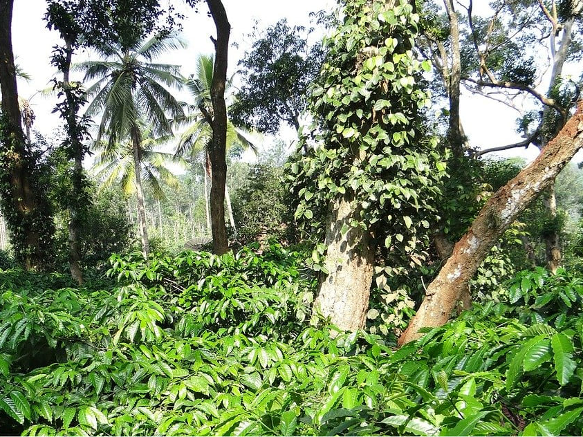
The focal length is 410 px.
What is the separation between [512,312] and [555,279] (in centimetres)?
30

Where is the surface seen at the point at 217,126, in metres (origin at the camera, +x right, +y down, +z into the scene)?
(-1.10, -1.35, 5.88)

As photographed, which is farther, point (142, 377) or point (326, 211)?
point (326, 211)

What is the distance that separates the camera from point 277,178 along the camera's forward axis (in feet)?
56.1

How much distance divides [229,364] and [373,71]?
2161 millimetres

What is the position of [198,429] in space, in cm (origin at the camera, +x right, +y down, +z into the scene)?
(-36, 81, 152)

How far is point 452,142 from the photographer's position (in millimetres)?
6761

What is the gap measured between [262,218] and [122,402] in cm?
1469

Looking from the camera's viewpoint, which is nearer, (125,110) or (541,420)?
(541,420)

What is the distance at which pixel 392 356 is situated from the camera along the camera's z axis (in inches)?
69.1

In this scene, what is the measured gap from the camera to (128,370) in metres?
1.95

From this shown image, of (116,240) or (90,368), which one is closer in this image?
(90,368)

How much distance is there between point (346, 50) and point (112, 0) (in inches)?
210

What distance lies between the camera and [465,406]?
117 cm

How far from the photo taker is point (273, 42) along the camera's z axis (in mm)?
11412

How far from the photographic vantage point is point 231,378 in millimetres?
2084

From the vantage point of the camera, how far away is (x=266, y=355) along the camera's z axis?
2.14 m

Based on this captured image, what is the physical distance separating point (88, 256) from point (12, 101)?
248 inches

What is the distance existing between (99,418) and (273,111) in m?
10.9

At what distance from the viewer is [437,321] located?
2.87 m

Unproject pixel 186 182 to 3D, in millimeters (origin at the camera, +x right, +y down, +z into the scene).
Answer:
(-10711, -3610, 40167)

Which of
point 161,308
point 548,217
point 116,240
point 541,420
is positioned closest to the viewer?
point 541,420

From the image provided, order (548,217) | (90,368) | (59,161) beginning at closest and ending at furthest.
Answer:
(90,368) < (59,161) < (548,217)
